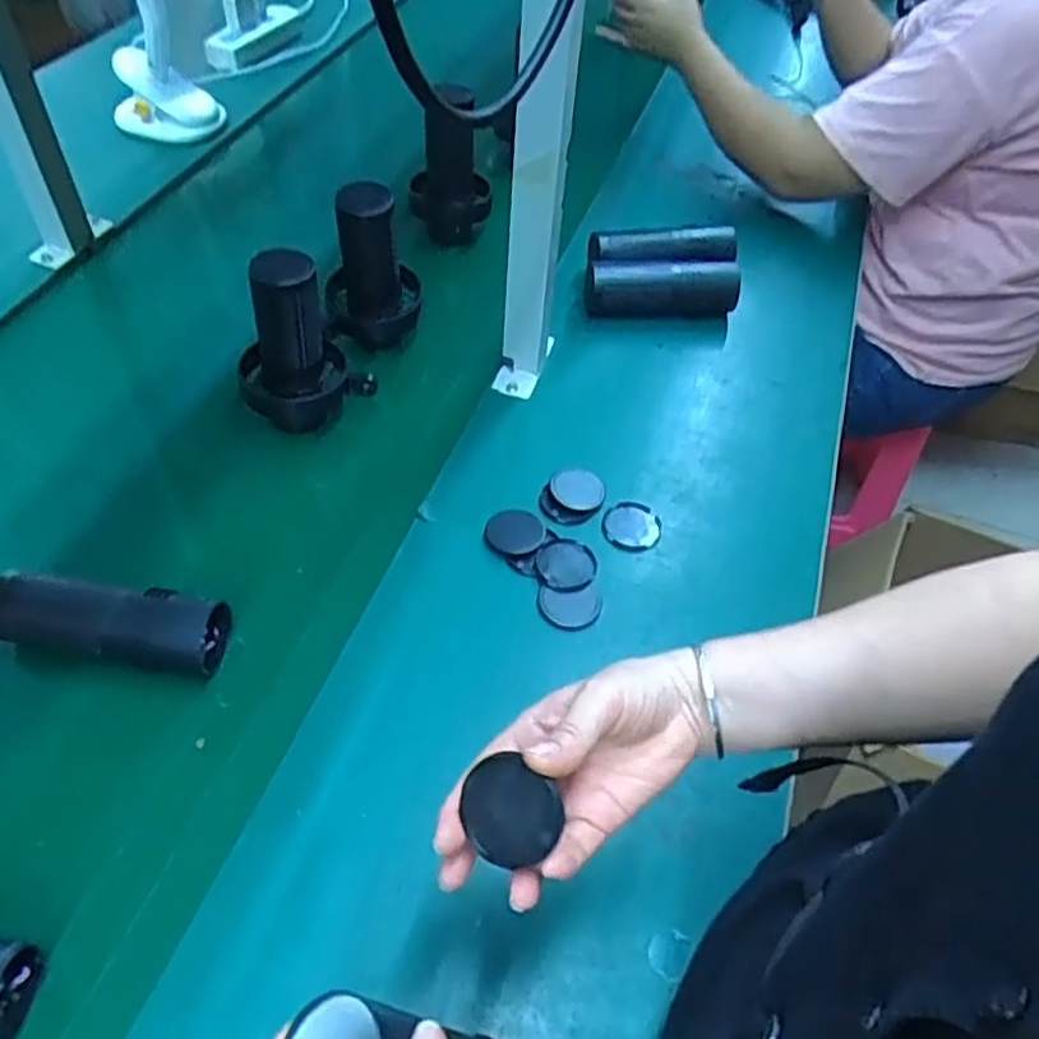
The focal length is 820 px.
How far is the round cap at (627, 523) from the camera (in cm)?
71.8
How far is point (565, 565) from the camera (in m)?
0.678
